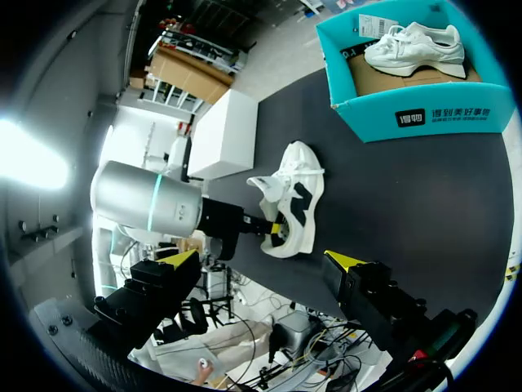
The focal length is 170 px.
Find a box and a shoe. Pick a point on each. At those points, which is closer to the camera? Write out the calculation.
Box: pixel (169, 69), depth ≈ 232.1 cm
Shoe: pixel (292, 192), depth ≈ 37.1 cm
Depths: 37.1 < 232.1
Closer: shoe
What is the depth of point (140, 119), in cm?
357.5
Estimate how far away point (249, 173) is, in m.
0.650
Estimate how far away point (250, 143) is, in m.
0.631
